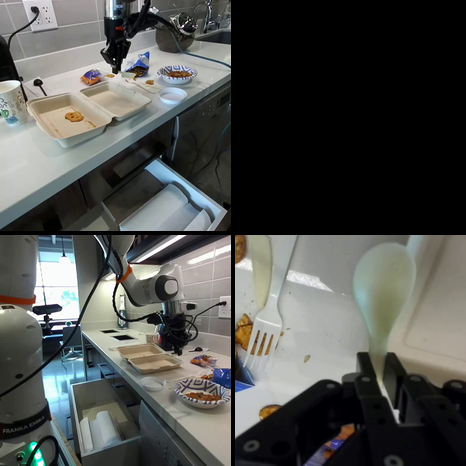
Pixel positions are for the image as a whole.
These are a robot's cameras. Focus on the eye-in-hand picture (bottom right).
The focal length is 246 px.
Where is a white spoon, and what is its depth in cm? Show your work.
Pixel: (384, 281)
Opposite edges: (353, 293), (400, 313)
Size in the image = √((400 − 353)² + (313 − 293)²) = 51 px
True size ≈ 3.4 cm
Depth = focal length × true size ÷ size in the image = 246 × 3.4 ÷ 51 = 16.4 cm
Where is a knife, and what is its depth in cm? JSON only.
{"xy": [260, 268], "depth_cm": 21.4}
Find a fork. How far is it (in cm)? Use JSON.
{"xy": [270, 315], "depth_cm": 23.2}
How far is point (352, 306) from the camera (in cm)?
22.7
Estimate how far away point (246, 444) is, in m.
0.083
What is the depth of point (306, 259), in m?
0.209
